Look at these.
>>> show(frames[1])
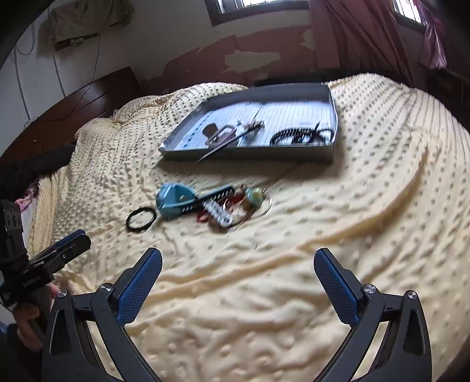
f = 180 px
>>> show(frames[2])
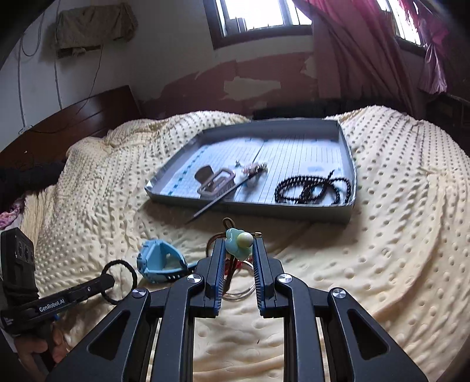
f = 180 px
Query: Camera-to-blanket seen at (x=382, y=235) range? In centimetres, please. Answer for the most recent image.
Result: 14.9
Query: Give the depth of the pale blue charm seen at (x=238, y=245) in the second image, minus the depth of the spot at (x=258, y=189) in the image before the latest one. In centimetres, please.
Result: -9.5
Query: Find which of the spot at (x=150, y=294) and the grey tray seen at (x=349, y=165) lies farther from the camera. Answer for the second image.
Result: grey tray seen at (x=349, y=165)
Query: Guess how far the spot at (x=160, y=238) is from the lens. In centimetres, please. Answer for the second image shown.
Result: 25.1
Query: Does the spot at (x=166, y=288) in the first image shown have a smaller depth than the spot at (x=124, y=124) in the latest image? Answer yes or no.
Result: Yes
